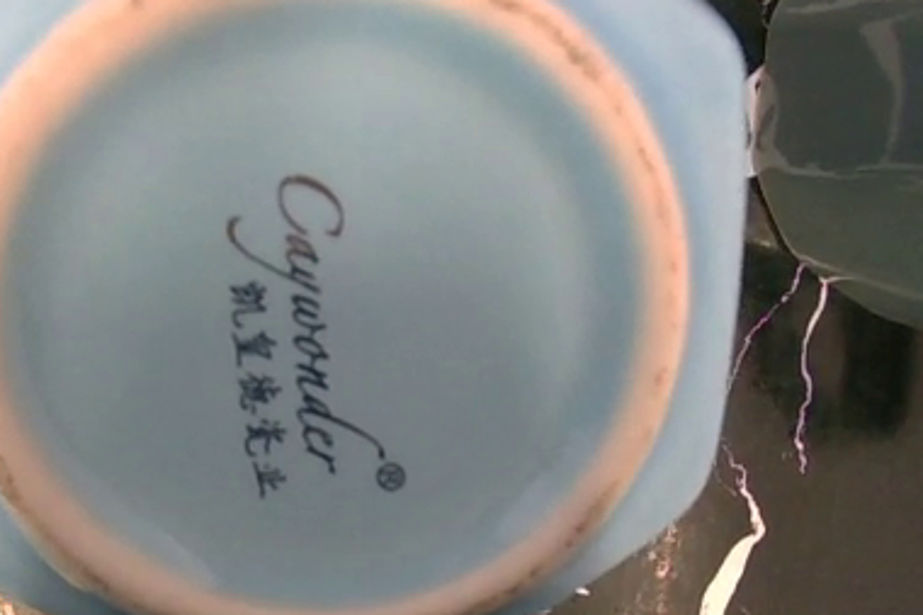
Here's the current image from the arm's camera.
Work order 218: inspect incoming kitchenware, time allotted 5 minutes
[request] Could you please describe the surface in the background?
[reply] It is a dark, glossy surface with pale, marble-like veins.
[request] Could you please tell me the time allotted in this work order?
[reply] 5 minutes
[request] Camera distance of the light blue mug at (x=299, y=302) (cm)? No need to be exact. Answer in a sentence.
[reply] The image puts the light blue mug at (x=299, y=302) at a depth of 7 cm.
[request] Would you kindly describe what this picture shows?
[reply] It shows a close-up of the underside of a light blue ceramic piece marked "Caywonder" with Chinese characters, and a dark, rounded object at the upper right.
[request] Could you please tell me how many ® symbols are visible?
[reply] One
